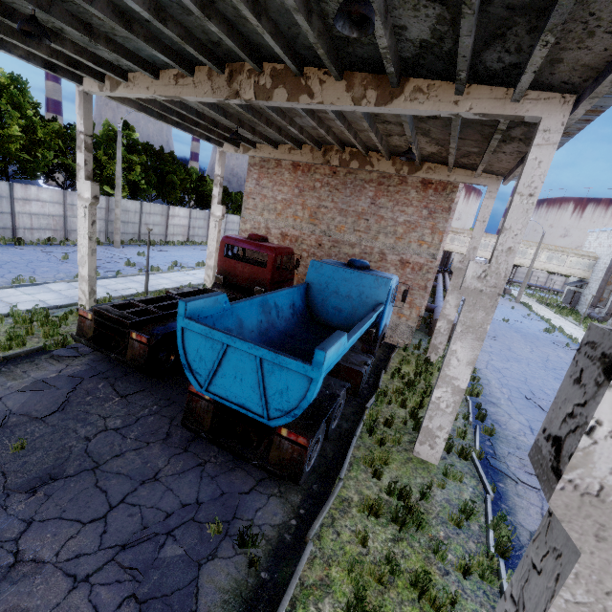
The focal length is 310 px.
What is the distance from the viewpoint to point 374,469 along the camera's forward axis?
6715 millimetres

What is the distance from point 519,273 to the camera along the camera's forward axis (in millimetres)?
64000

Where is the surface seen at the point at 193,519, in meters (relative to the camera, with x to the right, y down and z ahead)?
(-1.86, 3.53, 5.06)

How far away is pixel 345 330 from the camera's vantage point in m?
10.1

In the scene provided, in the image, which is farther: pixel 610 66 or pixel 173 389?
pixel 173 389

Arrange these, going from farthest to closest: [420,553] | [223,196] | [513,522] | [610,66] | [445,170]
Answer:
[223,196]
[445,170]
[513,522]
[420,553]
[610,66]

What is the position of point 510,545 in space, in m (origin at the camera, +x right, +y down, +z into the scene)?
(3.57, 4.19, 5.36)

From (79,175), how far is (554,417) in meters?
13.9

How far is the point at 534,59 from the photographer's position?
14.3 feet

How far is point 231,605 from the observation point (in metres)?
4.08

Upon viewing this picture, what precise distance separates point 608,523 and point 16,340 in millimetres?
12025

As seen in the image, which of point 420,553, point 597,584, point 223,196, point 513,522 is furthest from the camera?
point 223,196

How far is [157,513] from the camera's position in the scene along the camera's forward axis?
199 inches

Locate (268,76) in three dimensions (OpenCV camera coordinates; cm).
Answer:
(-91, -555, 738)

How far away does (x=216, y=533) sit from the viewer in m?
4.86

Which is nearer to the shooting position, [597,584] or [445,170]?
[597,584]

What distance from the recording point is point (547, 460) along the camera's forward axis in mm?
1252

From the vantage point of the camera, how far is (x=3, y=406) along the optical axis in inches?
260

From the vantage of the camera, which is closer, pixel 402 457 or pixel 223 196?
pixel 402 457

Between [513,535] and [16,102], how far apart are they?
3333cm

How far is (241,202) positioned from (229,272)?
35485mm

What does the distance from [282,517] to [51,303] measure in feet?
40.5

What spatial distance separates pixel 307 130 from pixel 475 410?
12249mm
